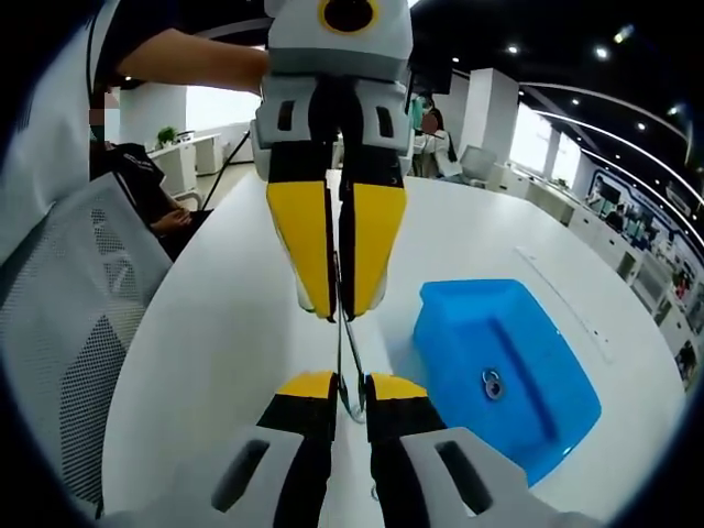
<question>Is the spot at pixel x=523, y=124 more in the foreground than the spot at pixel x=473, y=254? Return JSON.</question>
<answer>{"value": false}</answer>
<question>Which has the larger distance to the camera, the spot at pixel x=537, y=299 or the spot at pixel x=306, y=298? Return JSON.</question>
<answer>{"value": "spot at pixel x=537, y=299"}</answer>
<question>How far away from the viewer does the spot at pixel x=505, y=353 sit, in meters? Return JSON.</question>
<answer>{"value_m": 0.185}</answer>
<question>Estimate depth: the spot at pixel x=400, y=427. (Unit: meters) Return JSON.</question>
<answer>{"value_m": 0.064}</answer>
